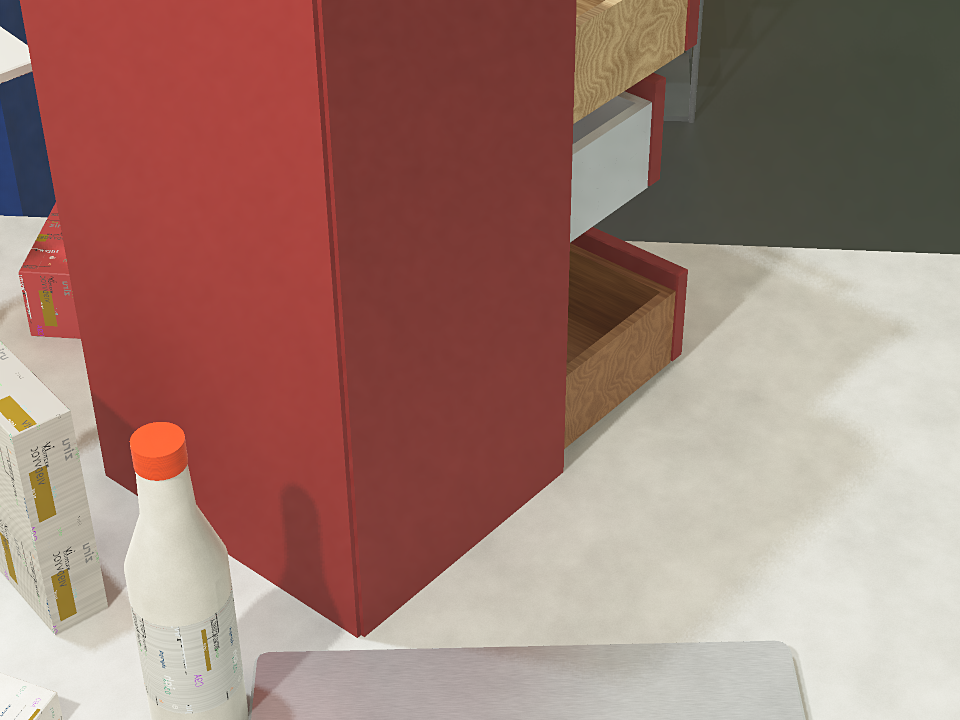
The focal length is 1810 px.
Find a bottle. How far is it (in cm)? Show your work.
Location: (180, 590)
Endpoints: (126, 581), (229, 567)
Size in pixels = √((229 - 126)² + (581 - 567)²) = 104 px
Real size ≈ 5.9 cm
Distance from the camera = focal length · real size / size in pixels = 1810 · 5.9 / 104 = 102.7 cm
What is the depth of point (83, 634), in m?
1.193
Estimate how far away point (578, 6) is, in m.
1.263
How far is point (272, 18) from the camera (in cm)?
93.2
